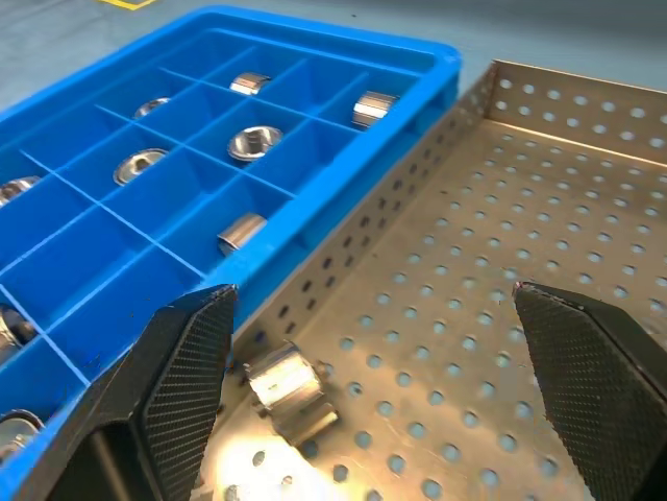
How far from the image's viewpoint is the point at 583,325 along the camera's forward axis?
2.93 inches

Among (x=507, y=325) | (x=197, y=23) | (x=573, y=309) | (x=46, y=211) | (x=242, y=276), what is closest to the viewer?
(x=573, y=309)

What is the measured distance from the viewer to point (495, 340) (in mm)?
196

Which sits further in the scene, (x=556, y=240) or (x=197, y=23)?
(x=197, y=23)

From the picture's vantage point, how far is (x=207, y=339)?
8.1 cm

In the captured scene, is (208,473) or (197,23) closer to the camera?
(208,473)

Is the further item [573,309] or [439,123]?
[439,123]

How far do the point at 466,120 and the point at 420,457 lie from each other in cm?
21.1

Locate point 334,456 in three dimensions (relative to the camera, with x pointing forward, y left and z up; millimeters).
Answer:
(172, -3, -87)

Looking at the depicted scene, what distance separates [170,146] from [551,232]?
9.51 inches

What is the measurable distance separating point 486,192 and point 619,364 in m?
0.206

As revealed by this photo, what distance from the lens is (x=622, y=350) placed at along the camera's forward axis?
0.065m

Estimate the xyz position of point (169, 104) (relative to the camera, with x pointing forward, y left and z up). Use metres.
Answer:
(0.295, 0.114, 0.104)

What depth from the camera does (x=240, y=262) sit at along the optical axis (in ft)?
0.541

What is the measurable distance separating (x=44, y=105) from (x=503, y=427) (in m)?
0.343

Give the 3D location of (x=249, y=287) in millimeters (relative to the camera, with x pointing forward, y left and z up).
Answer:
(165, 31, -15)

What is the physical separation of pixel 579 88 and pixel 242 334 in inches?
10.10

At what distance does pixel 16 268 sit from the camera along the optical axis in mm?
203

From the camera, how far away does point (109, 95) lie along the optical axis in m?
0.314

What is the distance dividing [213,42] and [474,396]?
14.01 inches

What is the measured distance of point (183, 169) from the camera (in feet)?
0.862

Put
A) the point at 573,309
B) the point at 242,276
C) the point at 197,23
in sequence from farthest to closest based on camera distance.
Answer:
the point at 197,23
the point at 242,276
the point at 573,309

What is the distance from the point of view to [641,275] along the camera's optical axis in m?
0.209
